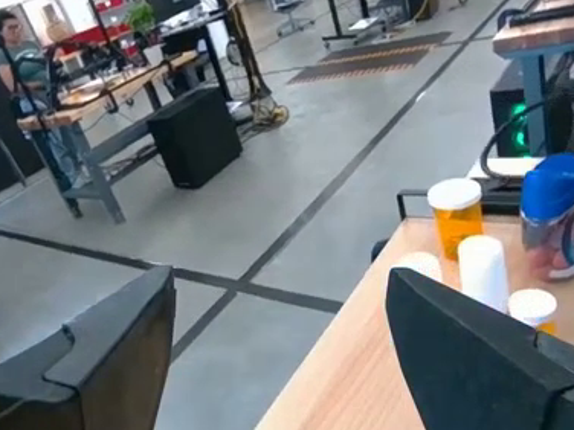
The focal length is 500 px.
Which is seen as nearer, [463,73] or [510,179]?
[510,179]

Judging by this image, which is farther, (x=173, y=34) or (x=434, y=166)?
(x=173, y=34)

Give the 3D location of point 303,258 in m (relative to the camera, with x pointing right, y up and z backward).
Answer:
(0.073, -0.212, -2.451)

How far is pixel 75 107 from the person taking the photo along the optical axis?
3116 millimetres

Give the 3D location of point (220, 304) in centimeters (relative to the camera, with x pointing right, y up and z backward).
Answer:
(-31.5, -41.8, -231.0)

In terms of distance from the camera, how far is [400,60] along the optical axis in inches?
193.77

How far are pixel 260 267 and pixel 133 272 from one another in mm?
816

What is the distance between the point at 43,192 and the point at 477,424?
5.28 meters

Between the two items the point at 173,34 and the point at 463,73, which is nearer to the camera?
the point at 173,34

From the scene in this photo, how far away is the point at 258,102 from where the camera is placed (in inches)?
183.52

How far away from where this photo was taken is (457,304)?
9.0 centimetres

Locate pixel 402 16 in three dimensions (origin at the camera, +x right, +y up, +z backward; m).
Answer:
(1.270, 2.218, -5.561)

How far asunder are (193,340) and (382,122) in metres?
2.26

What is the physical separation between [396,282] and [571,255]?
35.5 cm

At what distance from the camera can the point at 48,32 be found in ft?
12.77

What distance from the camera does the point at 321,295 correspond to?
7.090 ft

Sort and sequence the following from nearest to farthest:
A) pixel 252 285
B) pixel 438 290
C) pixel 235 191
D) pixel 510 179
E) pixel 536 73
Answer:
pixel 438 290
pixel 510 179
pixel 536 73
pixel 252 285
pixel 235 191

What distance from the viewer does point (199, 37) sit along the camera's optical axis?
3.77 meters

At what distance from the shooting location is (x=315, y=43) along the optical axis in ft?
20.01

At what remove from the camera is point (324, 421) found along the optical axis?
36.2cm

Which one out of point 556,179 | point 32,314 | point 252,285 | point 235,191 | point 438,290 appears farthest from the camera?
point 235,191

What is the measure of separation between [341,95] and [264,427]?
4.40 m

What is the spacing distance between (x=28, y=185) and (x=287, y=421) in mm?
5445
